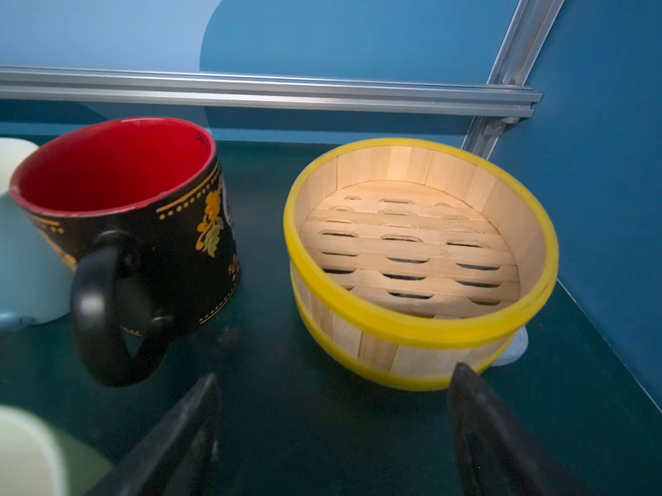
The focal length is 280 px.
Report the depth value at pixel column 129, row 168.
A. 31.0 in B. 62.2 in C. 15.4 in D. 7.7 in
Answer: D
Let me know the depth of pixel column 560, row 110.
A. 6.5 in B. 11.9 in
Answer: B
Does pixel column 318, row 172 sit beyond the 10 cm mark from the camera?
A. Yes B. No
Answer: A
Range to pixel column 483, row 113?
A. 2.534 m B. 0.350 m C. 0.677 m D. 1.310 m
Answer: B
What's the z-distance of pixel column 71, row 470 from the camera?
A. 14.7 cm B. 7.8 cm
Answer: B
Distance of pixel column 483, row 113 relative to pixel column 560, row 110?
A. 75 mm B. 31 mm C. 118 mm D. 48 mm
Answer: A
